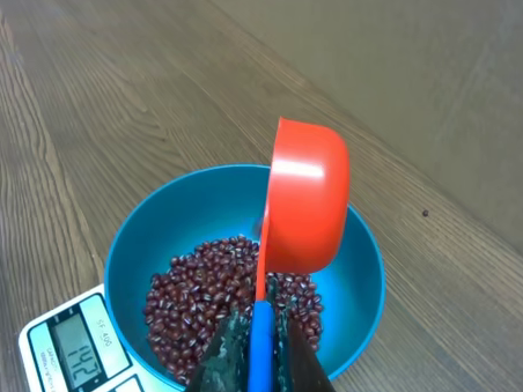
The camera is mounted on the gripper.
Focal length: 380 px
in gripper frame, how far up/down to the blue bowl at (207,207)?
5.7 centimeters down

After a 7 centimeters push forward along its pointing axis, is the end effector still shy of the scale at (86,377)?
yes

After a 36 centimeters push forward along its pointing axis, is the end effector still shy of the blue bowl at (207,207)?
no

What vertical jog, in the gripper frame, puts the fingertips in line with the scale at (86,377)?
14.4 centimeters down

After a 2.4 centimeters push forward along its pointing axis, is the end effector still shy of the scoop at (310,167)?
yes

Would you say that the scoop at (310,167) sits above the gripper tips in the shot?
yes

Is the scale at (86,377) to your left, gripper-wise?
yes

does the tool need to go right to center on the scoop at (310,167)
yes

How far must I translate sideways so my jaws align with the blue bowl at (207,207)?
5.3 centimeters left

